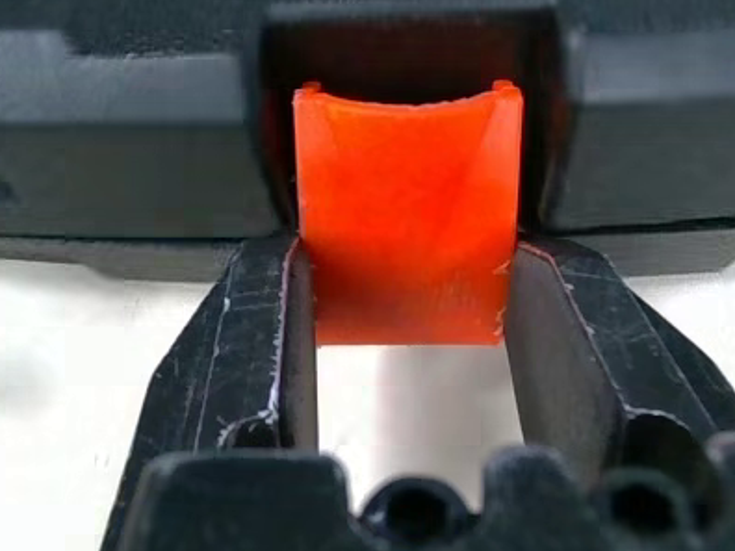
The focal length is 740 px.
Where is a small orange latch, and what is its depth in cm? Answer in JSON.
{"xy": [405, 186], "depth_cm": 9.7}
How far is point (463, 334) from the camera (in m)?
0.11
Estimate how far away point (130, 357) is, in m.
0.14
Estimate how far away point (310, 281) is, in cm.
10.3
